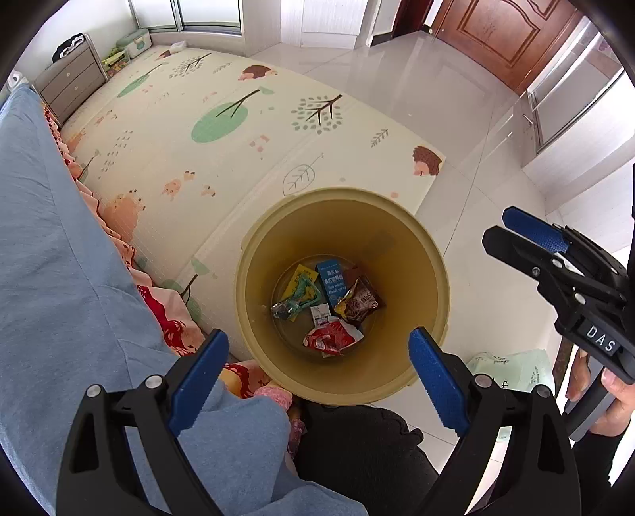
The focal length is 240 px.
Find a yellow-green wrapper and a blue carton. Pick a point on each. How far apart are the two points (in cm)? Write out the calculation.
Yellow-green wrapper: pixel (300, 290), depth ~ 50.3 cm
Blue carton: pixel (331, 278), depth ~ 52.0 cm
Difference across the image ~ 7.1 cm
Depth difference = 52.0 - 50.3 = 1.7 cm
Distance = sqrt(difference across the image**2 + depth difference**2) = sqrt(7.1**2 + 1.7**2) = 7.3 cm
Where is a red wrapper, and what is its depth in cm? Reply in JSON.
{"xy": [331, 337], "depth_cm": 46.3}
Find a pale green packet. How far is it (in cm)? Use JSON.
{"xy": [512, 369], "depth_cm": 44.6}
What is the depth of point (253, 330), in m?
0.281
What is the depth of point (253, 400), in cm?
18.5
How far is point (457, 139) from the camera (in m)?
0.772
